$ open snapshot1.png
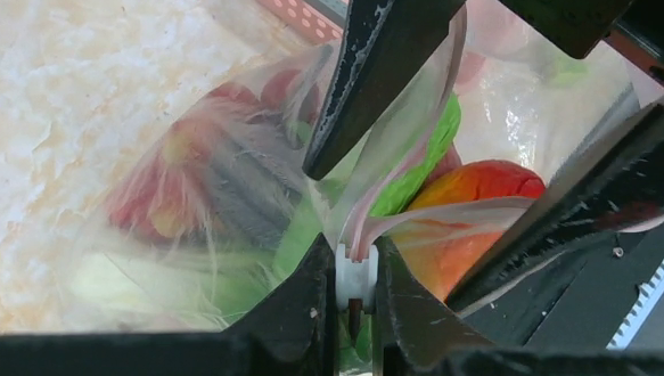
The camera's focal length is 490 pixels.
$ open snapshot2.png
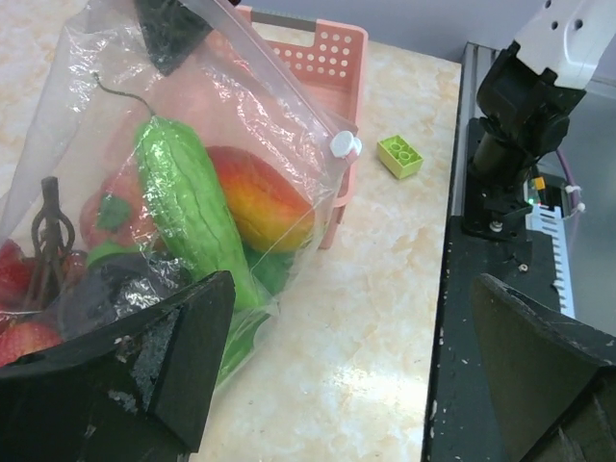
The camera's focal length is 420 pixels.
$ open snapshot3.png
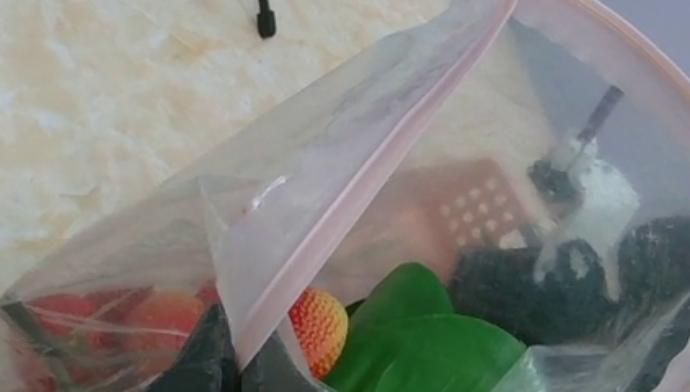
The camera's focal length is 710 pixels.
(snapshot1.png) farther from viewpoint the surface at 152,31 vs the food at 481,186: the surface at 152,31
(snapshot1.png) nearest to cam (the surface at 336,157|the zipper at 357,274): the zipper at 357,274
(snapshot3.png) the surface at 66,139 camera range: 41.8 cm
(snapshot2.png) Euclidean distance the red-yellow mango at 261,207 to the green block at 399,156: 25.7 cm
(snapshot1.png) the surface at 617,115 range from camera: 45.2 cm
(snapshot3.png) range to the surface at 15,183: 37.9 cm
